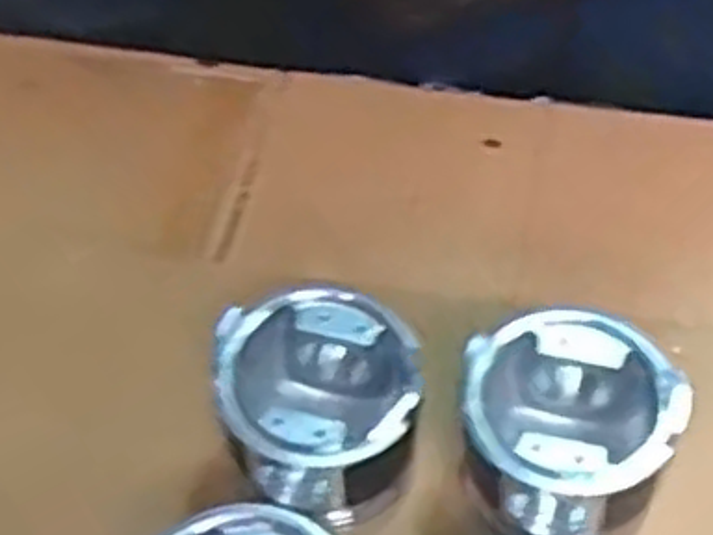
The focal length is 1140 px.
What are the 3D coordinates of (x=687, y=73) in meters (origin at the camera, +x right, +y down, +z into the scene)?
(0.283, -0.166, 0.976)

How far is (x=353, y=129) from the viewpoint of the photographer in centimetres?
75.9

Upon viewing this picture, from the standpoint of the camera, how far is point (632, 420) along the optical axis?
569mm

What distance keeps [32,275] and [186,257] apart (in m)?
0.102

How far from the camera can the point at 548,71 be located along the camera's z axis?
89.5cm

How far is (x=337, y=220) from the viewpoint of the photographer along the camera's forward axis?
737 mm

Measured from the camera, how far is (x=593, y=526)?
542 mm

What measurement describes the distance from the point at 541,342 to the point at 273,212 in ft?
0.772

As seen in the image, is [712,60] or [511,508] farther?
[712,60]

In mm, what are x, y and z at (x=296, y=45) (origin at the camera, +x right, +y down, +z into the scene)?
(-52, -191, 978)

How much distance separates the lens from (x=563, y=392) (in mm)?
587

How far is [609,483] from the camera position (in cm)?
51.6

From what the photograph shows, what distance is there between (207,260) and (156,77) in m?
0.175

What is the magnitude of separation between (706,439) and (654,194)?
0.566 ft

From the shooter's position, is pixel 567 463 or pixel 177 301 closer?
pixel 567 463

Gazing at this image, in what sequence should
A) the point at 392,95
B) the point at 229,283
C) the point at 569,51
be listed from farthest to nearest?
the point at 569,51 > the point at 392,95 > the point at 229,283

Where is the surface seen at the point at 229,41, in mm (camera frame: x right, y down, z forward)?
(-108, -191, 962)

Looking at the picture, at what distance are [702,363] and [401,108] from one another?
25.7cm

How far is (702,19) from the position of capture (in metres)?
0.915

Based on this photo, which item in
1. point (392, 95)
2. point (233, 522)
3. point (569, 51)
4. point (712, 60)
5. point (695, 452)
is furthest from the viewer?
point (712, 60)

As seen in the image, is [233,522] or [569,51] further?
[569,51]

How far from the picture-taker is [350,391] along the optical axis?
0.599m

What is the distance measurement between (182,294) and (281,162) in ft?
0.375
